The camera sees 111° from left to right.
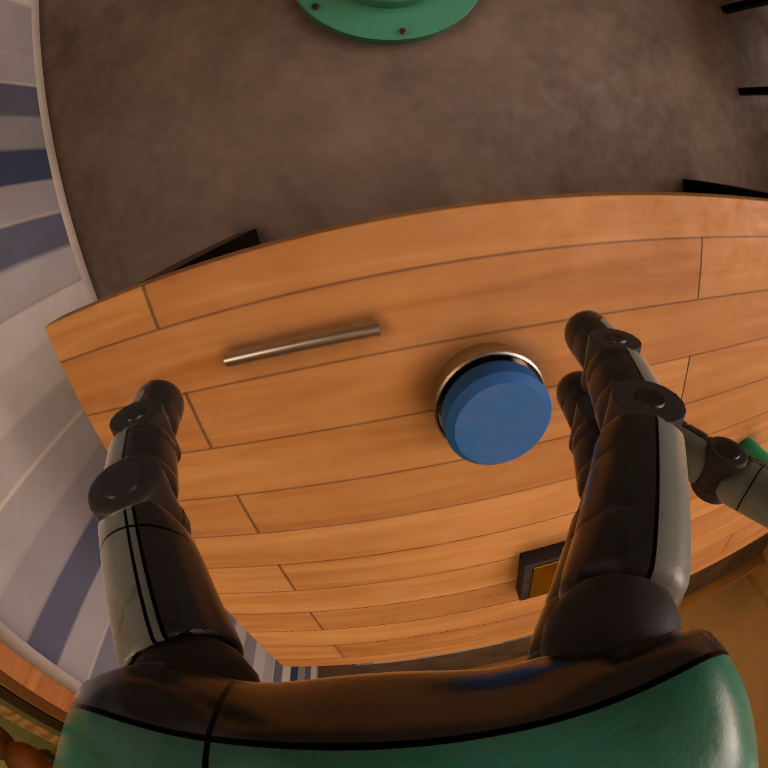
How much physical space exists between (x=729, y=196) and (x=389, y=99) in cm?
88.0

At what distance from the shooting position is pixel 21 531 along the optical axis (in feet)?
2.06

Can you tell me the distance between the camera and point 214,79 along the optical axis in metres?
0.81

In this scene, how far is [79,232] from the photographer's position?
97.9 cm

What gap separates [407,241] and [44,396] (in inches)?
42.12

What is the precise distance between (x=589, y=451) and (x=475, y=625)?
0.79 m

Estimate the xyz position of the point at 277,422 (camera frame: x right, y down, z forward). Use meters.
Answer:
(-0.120, 0.043, 0.436)

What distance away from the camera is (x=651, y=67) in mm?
789

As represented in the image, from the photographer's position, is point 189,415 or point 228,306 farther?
point 189,415

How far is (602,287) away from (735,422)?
16.37 inches

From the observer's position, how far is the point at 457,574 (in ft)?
1.97

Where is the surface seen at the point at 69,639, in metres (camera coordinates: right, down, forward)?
(-0.819, 0.665, 0.649)

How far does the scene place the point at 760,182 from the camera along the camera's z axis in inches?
37.08

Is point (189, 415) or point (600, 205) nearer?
point (600, 205)

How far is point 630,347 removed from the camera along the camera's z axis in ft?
0.30

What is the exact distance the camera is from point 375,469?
475 millimetres

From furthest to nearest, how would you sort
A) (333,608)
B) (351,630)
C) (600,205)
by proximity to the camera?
1. (351,630)
2. (333,608)
3. (600,205)

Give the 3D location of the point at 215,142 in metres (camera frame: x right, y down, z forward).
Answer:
(-0.476, -0.682, 0.909)

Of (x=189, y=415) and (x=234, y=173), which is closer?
(x=189, y=415)

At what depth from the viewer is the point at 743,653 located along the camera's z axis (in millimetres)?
1981

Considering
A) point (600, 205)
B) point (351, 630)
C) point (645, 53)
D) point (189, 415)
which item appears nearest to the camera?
point (600, 205)

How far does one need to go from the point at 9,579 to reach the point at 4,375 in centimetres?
49.6

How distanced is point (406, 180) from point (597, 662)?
1.14 m
